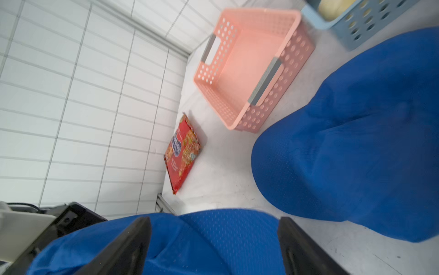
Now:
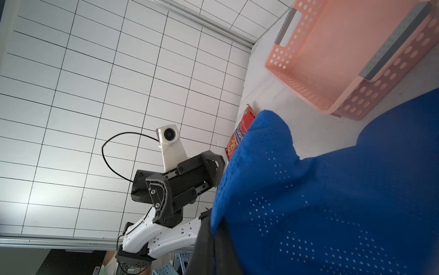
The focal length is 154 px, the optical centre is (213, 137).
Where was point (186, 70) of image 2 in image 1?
[117, 74]
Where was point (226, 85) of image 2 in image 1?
[163, 92]
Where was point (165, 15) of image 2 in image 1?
[88, 9]
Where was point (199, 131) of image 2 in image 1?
[135, 139]
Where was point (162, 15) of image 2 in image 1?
[84, 9]
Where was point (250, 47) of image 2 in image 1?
[187, 57]
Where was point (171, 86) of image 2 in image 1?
[97, 90]
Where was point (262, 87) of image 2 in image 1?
[196, 97]
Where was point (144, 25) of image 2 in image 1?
[57, 15]
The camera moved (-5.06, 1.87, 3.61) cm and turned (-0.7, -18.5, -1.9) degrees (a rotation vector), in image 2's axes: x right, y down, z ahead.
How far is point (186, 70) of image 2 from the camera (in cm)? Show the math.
In image 1: (117, 74)
Lens distortion: small, but non-square pixels can throw off triangulation
Depth by eye ≈ 74.6 cm
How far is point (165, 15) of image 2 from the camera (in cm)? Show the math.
In image 1: (88, 9)
Lens distortion: small, but non-square pixels can throw off triangulation
Depth by eye ≈ 71.3 cm
